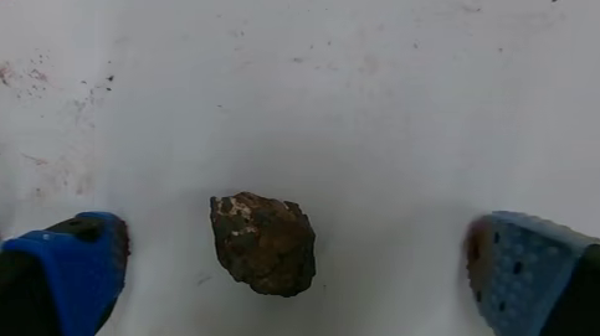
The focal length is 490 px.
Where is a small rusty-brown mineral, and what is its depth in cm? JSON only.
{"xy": [265, 242], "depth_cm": 9.8}
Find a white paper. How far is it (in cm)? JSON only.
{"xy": [378, 78], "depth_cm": 10.3}
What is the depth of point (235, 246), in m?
0.099
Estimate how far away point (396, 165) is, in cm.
11.1
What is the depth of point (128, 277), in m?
0.123
